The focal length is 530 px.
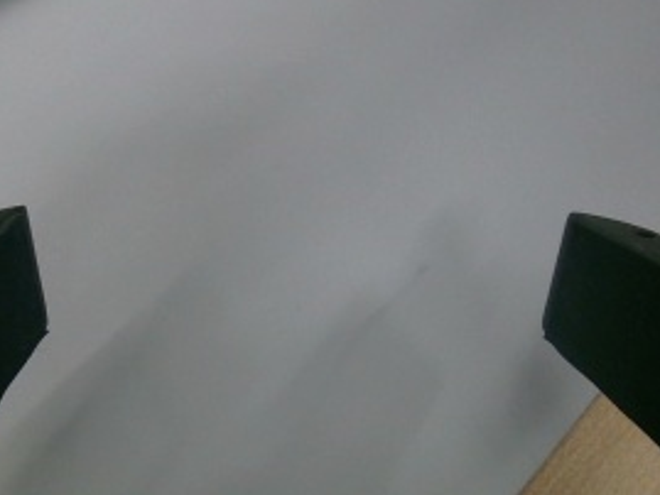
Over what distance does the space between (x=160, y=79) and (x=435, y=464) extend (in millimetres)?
122

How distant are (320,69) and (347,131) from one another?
0.076ft

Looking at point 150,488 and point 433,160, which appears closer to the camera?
point 150,488

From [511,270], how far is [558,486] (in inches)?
1.86

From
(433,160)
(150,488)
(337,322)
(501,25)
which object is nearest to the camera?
(150,488)

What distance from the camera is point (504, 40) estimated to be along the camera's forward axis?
0.168m

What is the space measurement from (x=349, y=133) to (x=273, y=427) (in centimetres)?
8.0

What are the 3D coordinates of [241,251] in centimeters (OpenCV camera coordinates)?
(-2.2, 0.1, 12.9)

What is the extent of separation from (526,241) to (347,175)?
47mm

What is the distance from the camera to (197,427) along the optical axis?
4.32 inches

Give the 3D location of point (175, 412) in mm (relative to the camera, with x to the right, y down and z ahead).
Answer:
(-33, 35, 110)

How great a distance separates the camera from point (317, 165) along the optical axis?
142mm

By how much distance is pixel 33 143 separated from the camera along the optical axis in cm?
13.5

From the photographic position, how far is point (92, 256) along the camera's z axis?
124mm

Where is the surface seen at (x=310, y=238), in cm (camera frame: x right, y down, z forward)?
(-0.5, -0.2, 13.2)

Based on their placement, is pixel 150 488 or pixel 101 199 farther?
pixel 101 199

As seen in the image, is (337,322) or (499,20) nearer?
(337,322)

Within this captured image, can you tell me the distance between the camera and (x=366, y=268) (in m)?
0.130

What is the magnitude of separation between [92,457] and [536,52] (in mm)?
162

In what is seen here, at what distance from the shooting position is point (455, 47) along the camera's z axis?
0.541 ft

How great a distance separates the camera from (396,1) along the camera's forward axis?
171 mm

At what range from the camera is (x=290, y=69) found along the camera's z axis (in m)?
0.155

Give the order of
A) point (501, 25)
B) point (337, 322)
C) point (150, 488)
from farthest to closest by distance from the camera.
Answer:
1. point (501, 25)
2. point (337, 322)
3. point (150, 488)
